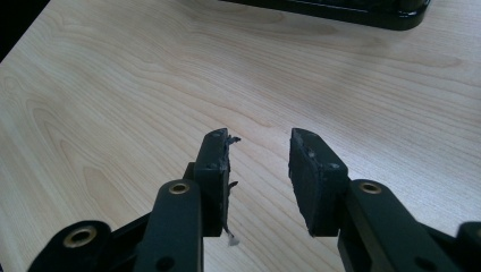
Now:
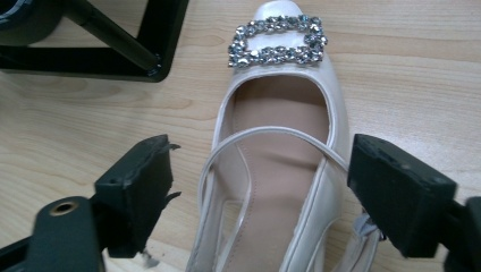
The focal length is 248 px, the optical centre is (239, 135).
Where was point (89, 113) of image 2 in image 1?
[284, 49]
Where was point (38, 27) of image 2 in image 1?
out of view
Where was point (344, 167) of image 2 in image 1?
out of view
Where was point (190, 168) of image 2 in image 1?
[451, 141]
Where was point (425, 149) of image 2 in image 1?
out of view
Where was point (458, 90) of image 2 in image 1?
out of view
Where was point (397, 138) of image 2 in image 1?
out of view
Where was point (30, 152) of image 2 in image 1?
[193, 76]
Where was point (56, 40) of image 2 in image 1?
out of view
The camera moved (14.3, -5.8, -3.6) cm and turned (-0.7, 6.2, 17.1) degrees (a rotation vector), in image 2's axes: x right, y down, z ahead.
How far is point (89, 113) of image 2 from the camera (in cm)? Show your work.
Same point in image 1: (284, 49)
Lens distortion: small
Corrected for the turn = (284, 49) rotated by (0.7, -6.2, -17.1) degrees = (230, 41)
Disparity in x = 230 − 89 = 141 px
Pixels from centre = 230 − 239 = -9 px
Depth = (focal length × move right − pixels from centre × move ahead) / disparity = (248 × 14.3 − (-9) × (-3.6)) / 141 = (3546.4 − 32.4) / 141 = 3514 / 141 = 24.9 cm
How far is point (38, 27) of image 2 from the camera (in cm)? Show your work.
Same point in image 1: out of view, so can't triangulate
Estimated depth ≈ 14.1 cm
